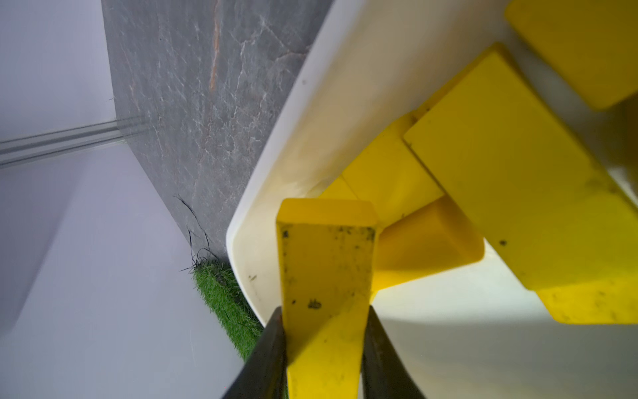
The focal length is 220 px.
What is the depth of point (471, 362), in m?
0.133
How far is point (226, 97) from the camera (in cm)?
18.5
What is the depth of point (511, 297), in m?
0.102
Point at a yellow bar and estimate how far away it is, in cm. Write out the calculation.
Location: (326, 262)
Edges: (281, 296), (370, 296)
Apparent size = 370 - 281 = 89 px
Physical size ~ 2.8 cm
Depth = focal length * physical size / apparent size = 220 * 2.8 / 89 = 6.9 cm
